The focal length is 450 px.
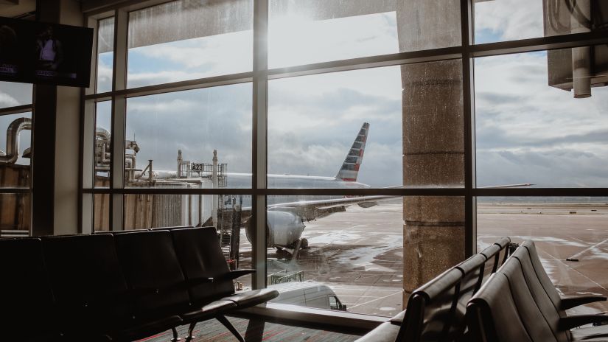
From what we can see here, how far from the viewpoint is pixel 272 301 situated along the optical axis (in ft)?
13.8

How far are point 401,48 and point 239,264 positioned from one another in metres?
2.61

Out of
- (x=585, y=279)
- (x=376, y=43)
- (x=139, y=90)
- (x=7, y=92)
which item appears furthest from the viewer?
(x=7, y=92)

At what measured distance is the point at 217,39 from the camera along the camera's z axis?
4.82 metres

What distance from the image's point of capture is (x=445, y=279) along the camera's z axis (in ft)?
4.19

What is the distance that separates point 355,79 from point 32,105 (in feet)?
15.2

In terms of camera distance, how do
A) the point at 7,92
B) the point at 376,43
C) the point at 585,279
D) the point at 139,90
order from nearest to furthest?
the point at 585,279 → the point at 376,43 → the point at 139,90 → the point at 7,92

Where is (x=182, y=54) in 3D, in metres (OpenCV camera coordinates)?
(-1.36, -1.30, 5.00)

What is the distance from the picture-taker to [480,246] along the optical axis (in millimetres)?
3484

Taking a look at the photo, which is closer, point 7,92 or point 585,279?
point 585,279

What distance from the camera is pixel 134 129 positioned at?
17.4 feet

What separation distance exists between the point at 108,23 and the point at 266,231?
3.46 m

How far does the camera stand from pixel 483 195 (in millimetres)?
3375

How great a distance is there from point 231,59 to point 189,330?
8.90 feet

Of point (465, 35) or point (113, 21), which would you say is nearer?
point (465, 35)

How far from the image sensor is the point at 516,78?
3436 mm

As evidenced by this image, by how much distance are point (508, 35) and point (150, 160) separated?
12.7ft

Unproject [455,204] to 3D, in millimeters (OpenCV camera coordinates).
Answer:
(1227, 271, 3623)

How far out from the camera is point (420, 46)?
371cm

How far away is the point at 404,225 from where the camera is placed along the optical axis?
150 inches

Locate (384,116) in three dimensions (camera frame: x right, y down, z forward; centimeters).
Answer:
(70, -48, 389)

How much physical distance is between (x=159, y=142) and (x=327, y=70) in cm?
221

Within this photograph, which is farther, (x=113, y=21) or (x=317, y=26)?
(x=113, y=21)
